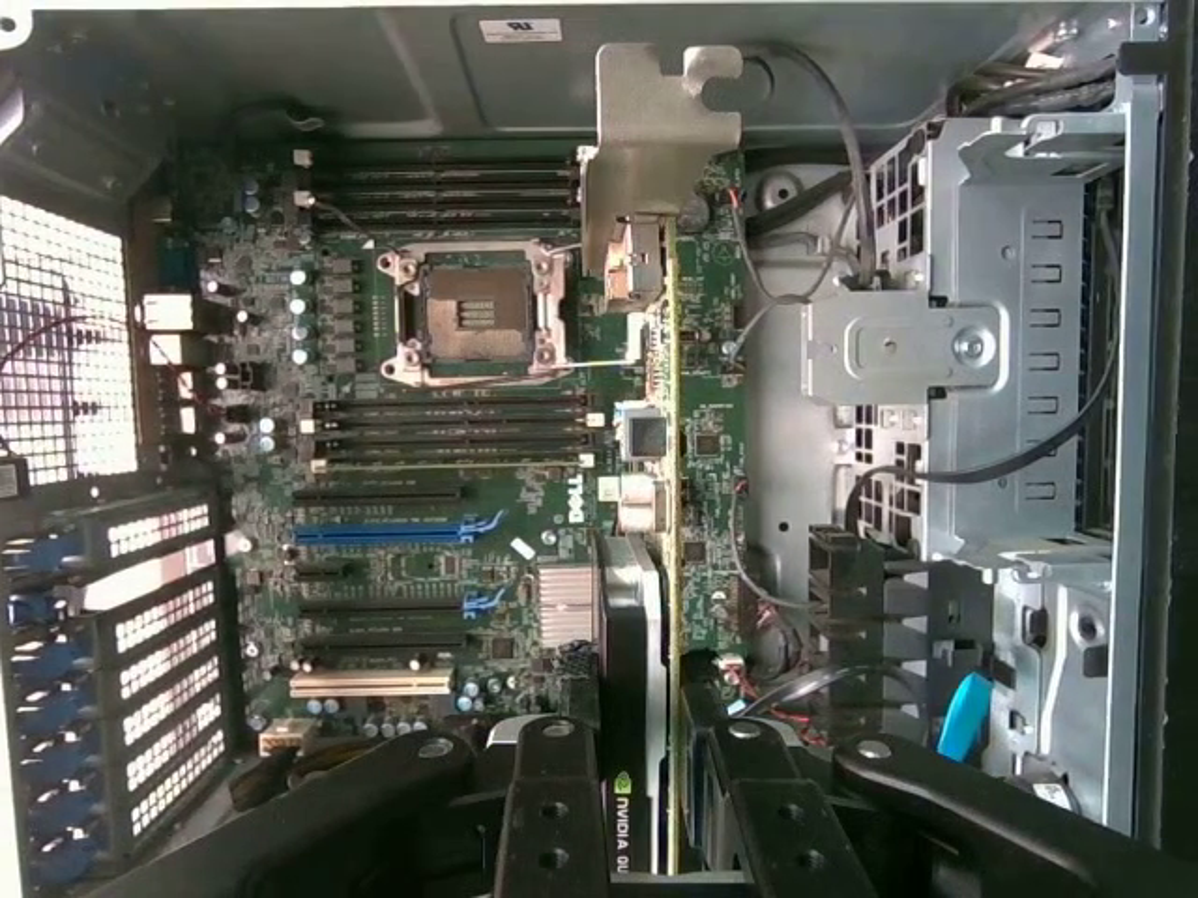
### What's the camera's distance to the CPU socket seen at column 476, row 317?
39.0 cm

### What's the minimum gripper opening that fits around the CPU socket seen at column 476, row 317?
8.6 cm

